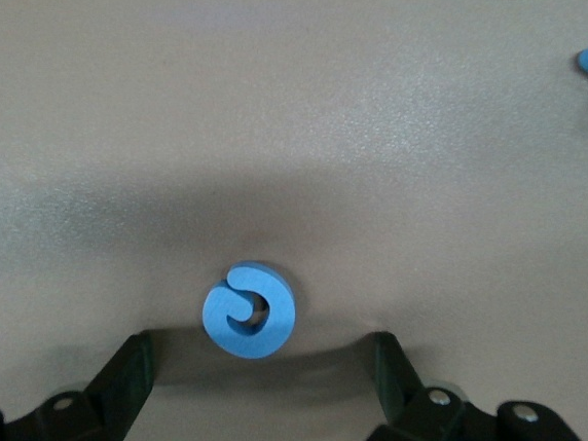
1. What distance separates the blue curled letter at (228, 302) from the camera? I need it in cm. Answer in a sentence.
The picture puts the blue curled letter at (228, 302) at a depth of 13.8 centimeters.
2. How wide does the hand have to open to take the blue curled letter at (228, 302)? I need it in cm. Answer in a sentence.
The breadth of the blue curled letter at (228, 302) is about 3.0 centimeters.
